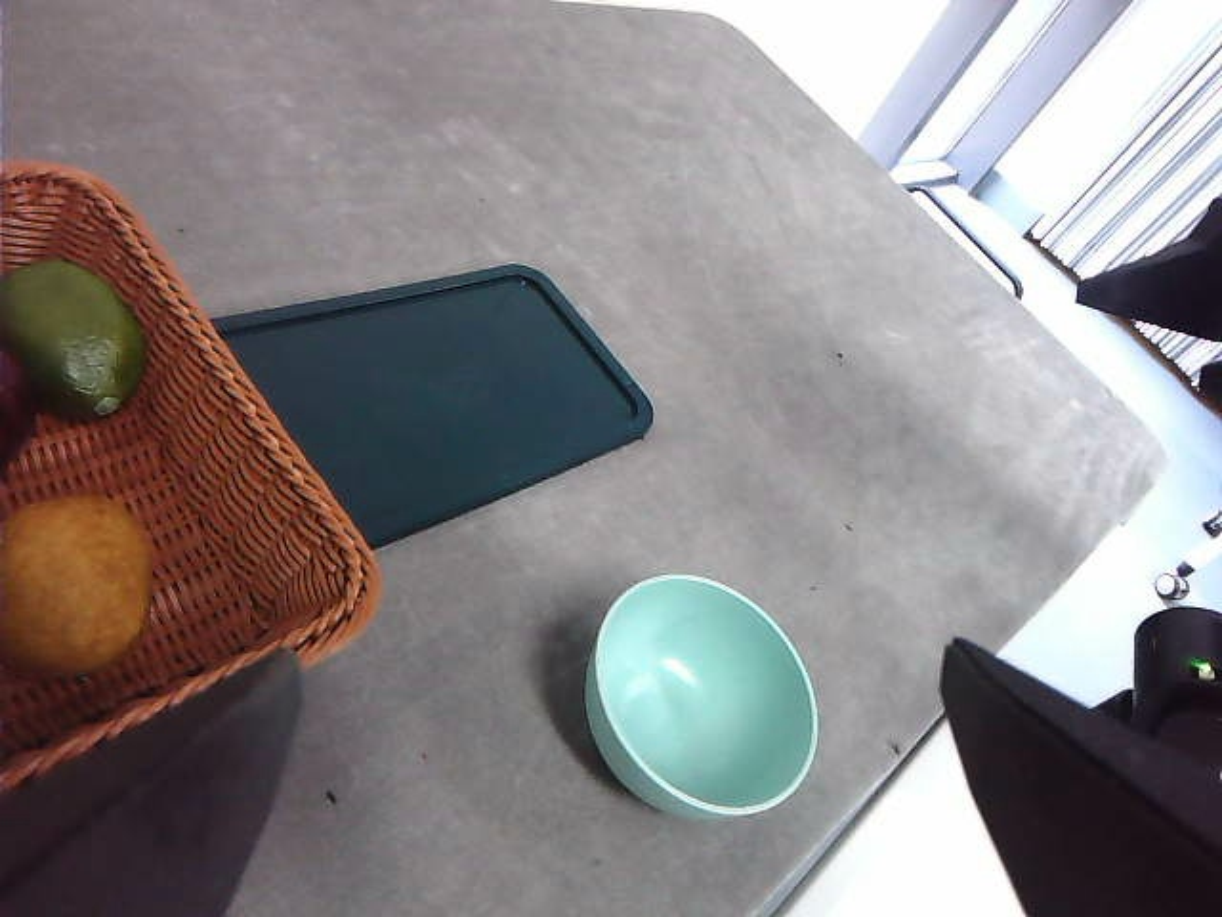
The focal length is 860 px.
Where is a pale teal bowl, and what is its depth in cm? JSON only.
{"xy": [701, 698], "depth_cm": 46.3}
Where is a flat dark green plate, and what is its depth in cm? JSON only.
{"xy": [422, 392], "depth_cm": 52.1}
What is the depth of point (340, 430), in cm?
47.9
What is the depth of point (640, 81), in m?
0.917
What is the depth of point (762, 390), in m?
0.676
